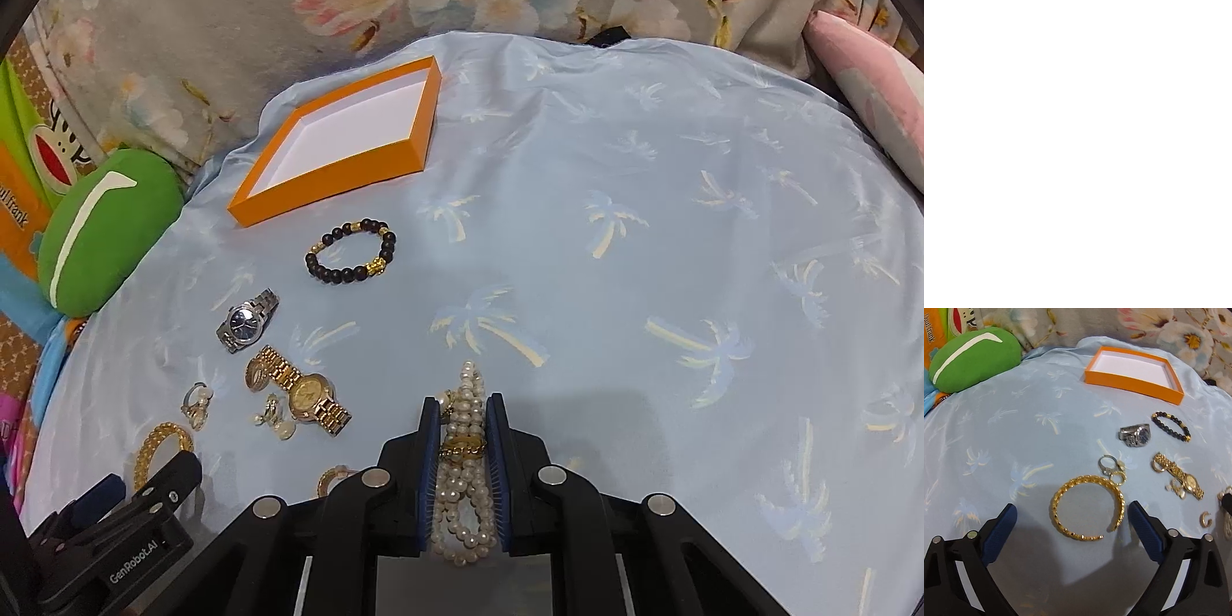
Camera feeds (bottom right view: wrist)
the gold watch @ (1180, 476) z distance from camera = 13 cm
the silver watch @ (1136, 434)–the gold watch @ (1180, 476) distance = 7 cm
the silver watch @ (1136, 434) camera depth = 15 cm
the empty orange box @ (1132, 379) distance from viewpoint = 23 cm
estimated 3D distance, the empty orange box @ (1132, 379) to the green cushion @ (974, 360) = 45 cm
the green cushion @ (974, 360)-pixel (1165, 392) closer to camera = Pixel (1165, 392)
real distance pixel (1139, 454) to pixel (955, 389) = 52 cm
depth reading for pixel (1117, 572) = 8 cm
